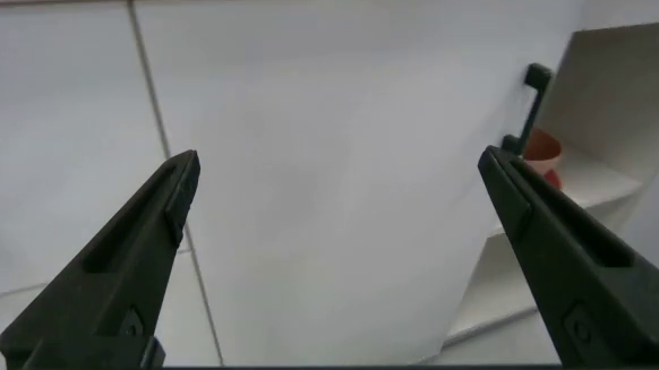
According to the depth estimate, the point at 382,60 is 289 millimetres from the camera.
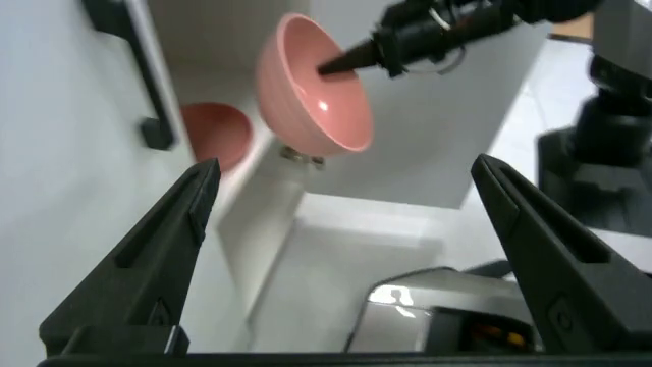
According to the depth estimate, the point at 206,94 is 643 millimetres from the camera.
